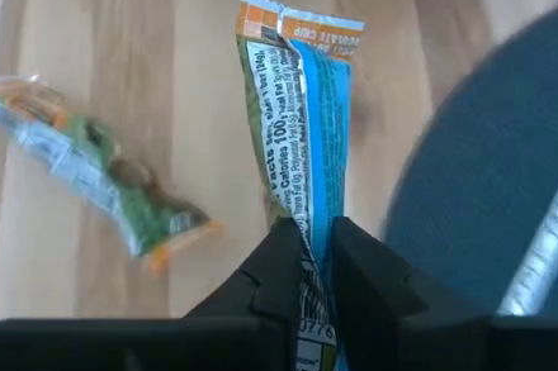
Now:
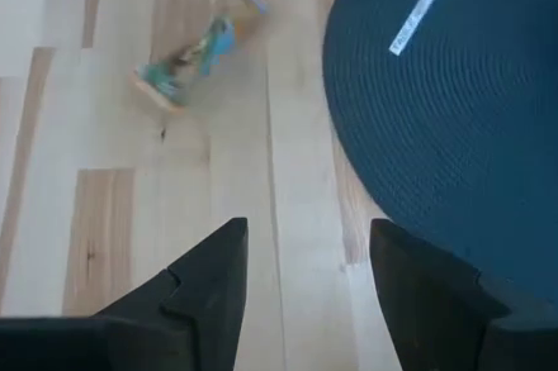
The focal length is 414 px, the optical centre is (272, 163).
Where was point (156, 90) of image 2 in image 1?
out of view
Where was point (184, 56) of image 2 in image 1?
hidden
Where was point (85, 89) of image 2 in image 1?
out of view
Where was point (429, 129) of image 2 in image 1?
out of view
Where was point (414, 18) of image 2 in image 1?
[549, 242]
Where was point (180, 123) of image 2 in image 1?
out of view
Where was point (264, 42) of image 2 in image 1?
hidden
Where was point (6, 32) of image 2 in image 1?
out of view
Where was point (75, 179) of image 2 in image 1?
out of view
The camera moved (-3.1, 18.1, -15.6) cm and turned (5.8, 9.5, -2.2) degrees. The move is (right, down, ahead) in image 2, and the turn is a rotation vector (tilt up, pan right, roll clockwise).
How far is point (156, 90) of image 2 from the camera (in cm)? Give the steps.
Same point in image 1: out of view, so can't triangulate
Depth ~ 30.7 cm
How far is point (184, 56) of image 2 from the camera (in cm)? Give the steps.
Same point in image 1: hidden, so can't triangulate
Depth ~ 32.0 cm
